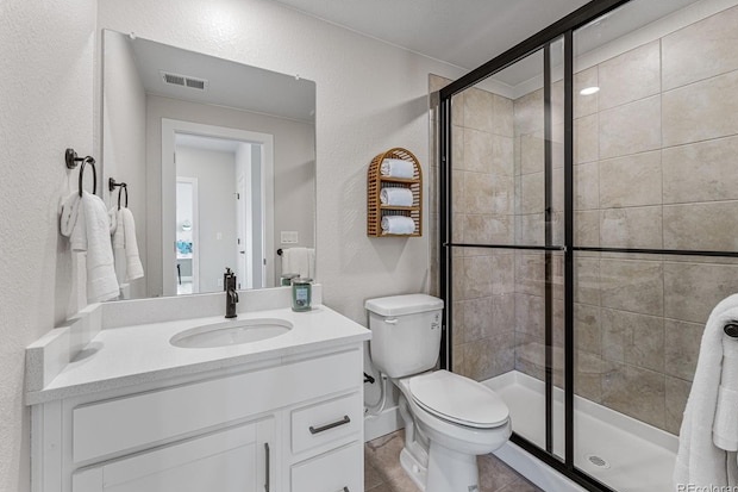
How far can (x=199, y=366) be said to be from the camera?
0.94m

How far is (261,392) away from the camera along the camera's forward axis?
3.41 ft

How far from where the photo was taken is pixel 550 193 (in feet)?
5.35

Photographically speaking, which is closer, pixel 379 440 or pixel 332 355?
pixel 332 355

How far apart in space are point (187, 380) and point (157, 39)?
138cm

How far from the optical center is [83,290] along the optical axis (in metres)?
1.19

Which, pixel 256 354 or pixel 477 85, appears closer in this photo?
pixel 256 354

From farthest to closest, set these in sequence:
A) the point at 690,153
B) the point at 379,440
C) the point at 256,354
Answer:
1. the point at 379,440
2. the point at 690,153
3. the point at 256,354

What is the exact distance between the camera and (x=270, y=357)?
1050mm

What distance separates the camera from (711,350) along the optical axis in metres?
0.81

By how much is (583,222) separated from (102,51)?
86.4 inches

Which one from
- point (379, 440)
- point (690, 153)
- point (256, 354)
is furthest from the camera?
point (379, 440)

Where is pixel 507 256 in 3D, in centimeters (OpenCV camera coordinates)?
(86, 7, 201)

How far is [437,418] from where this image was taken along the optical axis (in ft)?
4.46

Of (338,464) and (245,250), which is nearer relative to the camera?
(338,464)

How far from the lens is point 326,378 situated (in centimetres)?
116

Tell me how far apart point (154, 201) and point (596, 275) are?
2.14 meters

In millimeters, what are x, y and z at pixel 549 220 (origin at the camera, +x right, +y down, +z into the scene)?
(912, -126, 1638)

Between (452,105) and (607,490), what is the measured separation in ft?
6.90

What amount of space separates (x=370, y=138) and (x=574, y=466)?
6.23ft

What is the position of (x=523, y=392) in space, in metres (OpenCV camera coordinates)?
(0.94, 0.90, 1.99)

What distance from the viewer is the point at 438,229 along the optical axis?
7.02 feet

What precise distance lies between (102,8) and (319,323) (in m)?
1.52
